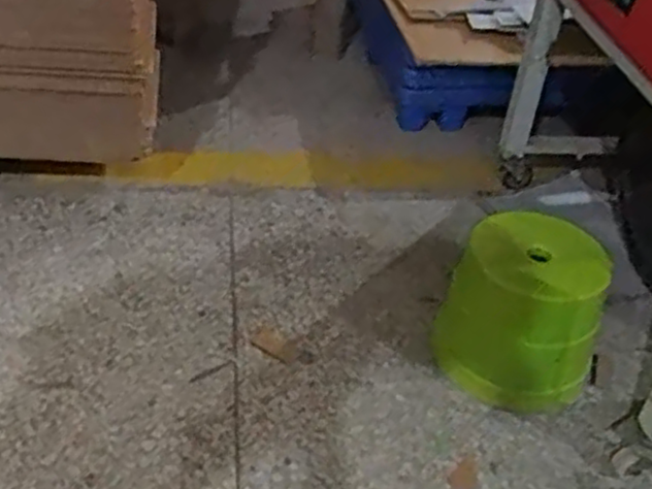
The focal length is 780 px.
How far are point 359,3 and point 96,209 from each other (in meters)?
1.27

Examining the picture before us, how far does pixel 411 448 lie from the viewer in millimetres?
1393

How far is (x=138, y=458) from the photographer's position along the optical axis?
130.2 centimetres

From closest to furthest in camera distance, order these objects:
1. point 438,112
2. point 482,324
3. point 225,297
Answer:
point 482,324 → point 225,297 → point 438,112

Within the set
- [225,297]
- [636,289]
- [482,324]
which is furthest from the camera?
[636,289]

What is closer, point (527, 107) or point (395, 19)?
point (527, 107)

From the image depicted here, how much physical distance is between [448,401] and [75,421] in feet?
2.23

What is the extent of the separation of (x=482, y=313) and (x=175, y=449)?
615 millimetres

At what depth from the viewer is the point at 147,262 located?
1.73 m

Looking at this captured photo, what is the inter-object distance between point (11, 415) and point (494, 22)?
1787 mm

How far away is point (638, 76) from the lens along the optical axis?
147.2 centimetres

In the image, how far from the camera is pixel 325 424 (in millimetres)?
1403

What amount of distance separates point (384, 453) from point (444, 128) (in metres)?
1.25

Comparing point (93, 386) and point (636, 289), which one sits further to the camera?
point (636, 289)

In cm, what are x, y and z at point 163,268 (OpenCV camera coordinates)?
(-35.9, 5.4, 172.2)

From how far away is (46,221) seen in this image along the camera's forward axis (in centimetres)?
182.7

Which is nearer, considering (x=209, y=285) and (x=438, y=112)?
(x=209, y=285)

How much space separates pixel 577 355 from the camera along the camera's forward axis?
1.35m

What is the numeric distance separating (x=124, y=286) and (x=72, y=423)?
0.37 meters

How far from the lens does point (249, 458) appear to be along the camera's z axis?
4.364 feet

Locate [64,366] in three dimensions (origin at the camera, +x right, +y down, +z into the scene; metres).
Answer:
(-0.489, 0.229, 1.454)

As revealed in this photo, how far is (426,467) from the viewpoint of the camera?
135.5 centimetres

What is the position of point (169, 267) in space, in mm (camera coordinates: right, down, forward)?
(-347, 52, 1731)
